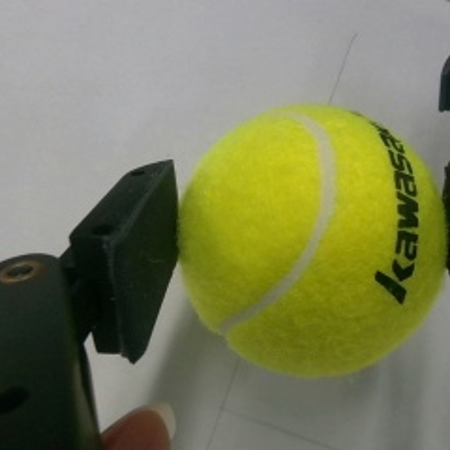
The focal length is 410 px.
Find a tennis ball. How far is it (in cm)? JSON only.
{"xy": [312, 227], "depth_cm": 6.7}
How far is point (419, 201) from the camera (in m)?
0.075
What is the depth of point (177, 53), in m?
0.183
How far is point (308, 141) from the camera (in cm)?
7.2
